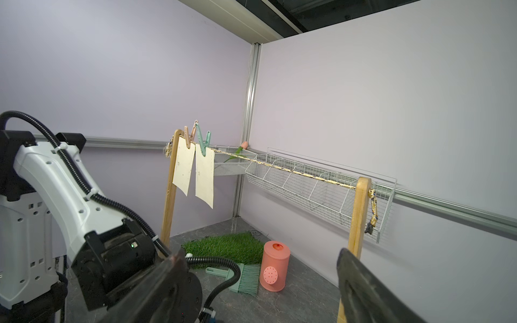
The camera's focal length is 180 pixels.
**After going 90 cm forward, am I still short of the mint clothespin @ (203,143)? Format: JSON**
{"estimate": false}

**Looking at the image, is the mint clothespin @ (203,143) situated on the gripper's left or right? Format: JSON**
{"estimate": "left"}

